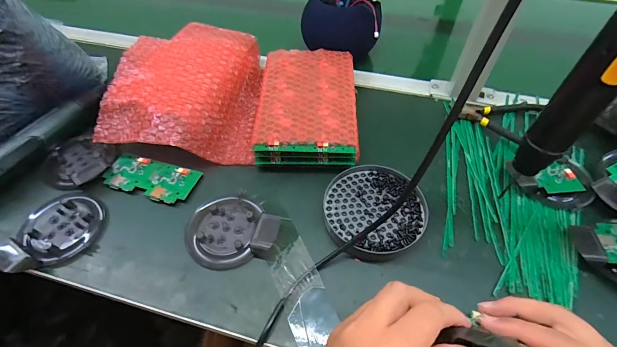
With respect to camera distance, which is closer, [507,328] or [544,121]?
[507,328]

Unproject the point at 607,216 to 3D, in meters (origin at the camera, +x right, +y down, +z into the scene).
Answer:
(0.339, 0.048, 0.362)

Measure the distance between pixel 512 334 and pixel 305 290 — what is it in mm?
174

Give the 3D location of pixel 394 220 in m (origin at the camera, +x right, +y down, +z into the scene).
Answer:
(0.097, 0.053, 0.356)

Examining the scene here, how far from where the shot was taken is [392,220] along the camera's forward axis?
0.356 m

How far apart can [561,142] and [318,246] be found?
0.236m

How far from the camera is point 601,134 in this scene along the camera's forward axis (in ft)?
1.418

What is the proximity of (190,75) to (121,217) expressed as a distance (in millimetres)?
205

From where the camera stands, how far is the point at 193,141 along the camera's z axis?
0.400 metres

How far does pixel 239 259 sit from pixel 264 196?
8.7 centimetres

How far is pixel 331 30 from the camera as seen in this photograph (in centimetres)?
56.0

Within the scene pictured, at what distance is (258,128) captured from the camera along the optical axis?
400 millimetres

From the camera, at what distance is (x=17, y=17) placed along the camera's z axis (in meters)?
0.390

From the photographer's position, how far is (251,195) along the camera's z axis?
1.303 ft

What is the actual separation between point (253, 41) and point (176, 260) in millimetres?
356

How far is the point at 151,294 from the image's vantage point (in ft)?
1.038

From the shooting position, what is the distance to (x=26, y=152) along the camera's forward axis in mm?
401

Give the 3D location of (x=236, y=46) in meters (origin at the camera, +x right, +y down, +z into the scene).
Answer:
(-0.110, -0.194, 0.489)

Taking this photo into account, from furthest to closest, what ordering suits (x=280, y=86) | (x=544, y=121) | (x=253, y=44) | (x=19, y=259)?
(x=253, y=44) → (x=280, y=86) → (x=19, y=259) → (x=544, y=121)

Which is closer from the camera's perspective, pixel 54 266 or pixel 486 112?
pixel 54 266

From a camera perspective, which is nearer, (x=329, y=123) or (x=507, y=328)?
(x=507, y=328)

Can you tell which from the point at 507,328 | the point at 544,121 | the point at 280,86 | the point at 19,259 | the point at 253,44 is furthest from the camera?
the point at 253,44

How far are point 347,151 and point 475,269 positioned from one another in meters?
0.186
